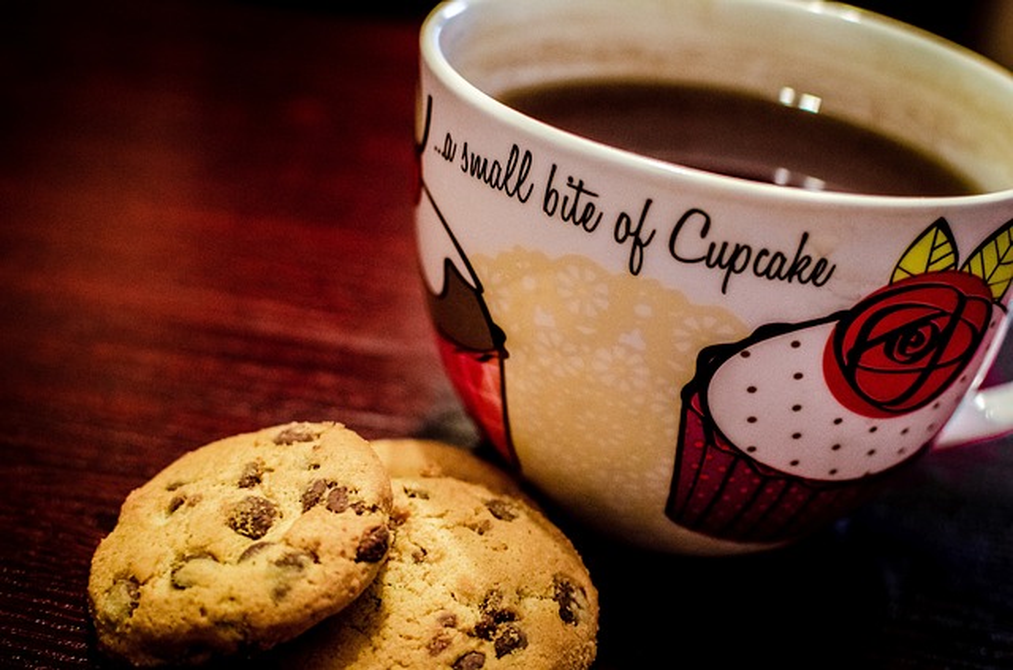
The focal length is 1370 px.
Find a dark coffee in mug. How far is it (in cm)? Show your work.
Position in the image: (741, 138)
Edges: (499, 95), (978, 190)
Size in the image = √((978 − 499)² + (190 − 95)²) = 488 px
Actual size ≈ 8.3 cm
Depth = focal length × actual size / size in the image = 1370 × 8.3 / 488 = 23.3 cm
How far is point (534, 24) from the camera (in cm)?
23.2
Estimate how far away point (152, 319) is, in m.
0.247
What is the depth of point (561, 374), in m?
0.186
